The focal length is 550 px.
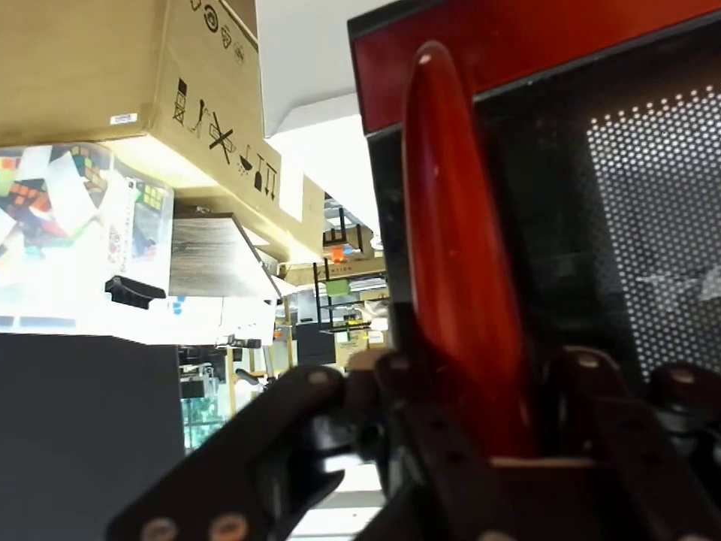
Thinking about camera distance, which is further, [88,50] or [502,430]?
[88,50]

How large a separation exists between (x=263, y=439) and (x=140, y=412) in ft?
5.714

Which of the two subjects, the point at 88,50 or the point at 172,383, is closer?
the point at 88,50

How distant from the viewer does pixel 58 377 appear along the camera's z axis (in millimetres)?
1398

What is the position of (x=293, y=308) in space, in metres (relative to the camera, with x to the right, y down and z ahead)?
(-0.450, 0.255, 3.695)

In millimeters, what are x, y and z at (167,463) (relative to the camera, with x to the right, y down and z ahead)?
(-615, 616, 1757)

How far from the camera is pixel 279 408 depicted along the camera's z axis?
10.8 cm

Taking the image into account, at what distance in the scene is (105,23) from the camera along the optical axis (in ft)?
3.070

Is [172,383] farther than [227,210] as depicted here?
Yes

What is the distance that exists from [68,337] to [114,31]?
0.854 m

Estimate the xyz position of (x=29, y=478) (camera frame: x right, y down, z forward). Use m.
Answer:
(-0.778, 0.490, 1.304)

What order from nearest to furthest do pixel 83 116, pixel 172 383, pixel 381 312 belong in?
pixel 83 116
pixel 172 383
pixel 381 312

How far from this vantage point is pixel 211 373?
5.505 metres

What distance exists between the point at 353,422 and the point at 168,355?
182.9 cm

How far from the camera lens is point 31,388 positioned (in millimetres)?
1325

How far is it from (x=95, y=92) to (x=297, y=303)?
2.823 m

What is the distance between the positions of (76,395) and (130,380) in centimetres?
20.0

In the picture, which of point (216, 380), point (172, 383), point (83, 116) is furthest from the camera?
point (216, 380)

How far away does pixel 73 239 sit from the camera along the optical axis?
2.860 ft

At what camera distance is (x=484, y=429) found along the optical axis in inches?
5.06

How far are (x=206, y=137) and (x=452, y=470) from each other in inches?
38.53

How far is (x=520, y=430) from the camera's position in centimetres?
12.9

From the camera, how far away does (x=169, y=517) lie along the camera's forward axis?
81mm
